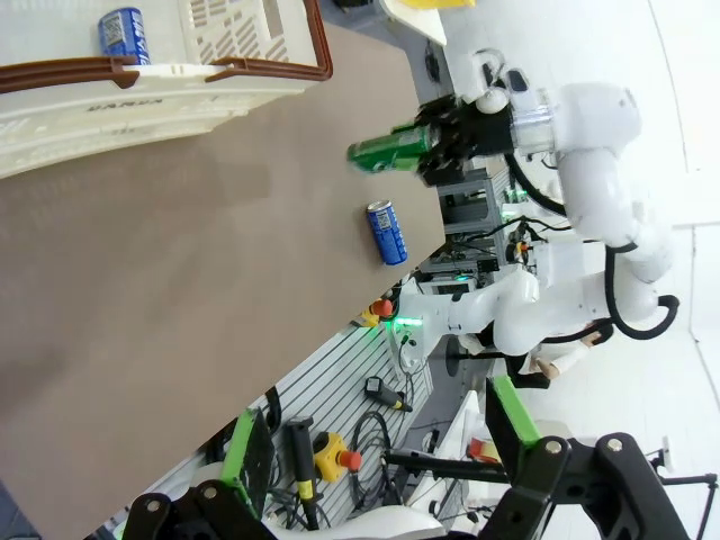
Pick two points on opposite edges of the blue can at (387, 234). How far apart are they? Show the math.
True span ≈ 13.7 cm
Edges: (377, 201), (397, 263)
Apparent span = √((397 − 377)² + (263 − 201)²) = 65 px
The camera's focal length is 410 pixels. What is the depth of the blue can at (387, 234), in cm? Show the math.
Depth = focal length × true span ÷ apparent span = 410 × 13.7 ÷ 65 = 86.4 cm
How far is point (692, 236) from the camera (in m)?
3.44
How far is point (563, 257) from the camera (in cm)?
264.3
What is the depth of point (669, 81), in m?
3.11
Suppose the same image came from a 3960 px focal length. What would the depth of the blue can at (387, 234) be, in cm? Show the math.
Depth = focal length × true span ÷ apparent span = 3960 × 13.7 ÷ 65 = 834.6 cm
